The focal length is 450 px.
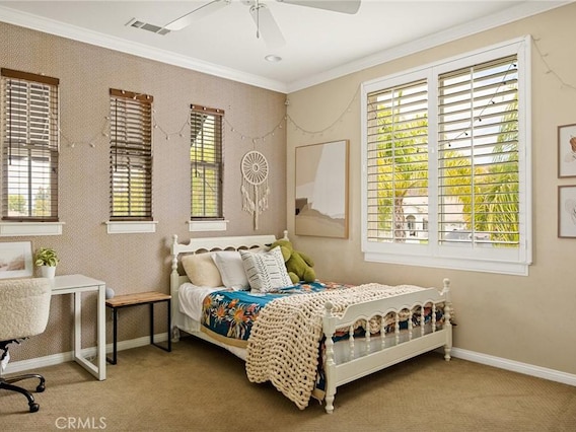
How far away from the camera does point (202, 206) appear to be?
4774mm

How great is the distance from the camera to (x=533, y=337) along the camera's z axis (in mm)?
3445

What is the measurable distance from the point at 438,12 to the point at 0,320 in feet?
12.4

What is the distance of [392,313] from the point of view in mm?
3387

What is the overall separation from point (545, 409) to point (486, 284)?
3.53 feet

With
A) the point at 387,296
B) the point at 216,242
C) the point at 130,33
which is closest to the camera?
the point at 387,296

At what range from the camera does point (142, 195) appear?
431 centimetres

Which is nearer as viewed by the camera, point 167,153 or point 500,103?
point 500,103

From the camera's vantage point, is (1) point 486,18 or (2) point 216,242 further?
(2) point 216,242

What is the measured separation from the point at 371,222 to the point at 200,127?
204 centimetres

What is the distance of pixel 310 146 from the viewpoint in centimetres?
521

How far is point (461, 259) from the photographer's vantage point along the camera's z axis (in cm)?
385

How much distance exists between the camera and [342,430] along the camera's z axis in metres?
2.61

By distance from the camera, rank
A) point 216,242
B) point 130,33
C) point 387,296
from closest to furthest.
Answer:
point 387,296 → point 130,33 → point 216,242

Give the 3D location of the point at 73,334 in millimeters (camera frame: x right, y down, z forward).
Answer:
(-1820, 1003, 3834)

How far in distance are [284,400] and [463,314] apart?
1.79 metres

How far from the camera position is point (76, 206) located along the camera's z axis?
3879 mm

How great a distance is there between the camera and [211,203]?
4851mm

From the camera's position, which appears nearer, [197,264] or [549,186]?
[549,186]

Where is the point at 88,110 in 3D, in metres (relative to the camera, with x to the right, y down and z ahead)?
(-1.75, -0.93, 3.97)

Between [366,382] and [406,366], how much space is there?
0.52 metres

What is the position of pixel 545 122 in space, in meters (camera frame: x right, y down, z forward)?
(1.94, -0.71, 3.39)

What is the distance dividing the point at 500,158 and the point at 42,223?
3743 mm
